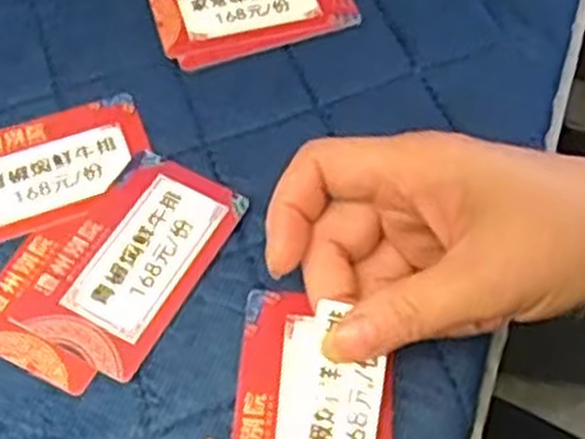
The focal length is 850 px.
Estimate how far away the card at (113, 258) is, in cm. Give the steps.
Edges: (190, 170), (66, 349)
Real span ≈ 8.3 cm
Span in pixels = √((190 − 66)² + (349 − 170)²) = 218 px
Distance from the camera = focal length × real span ÷ span in pixels = 850 × 8.3 ÷ 218 = 32.4 cm
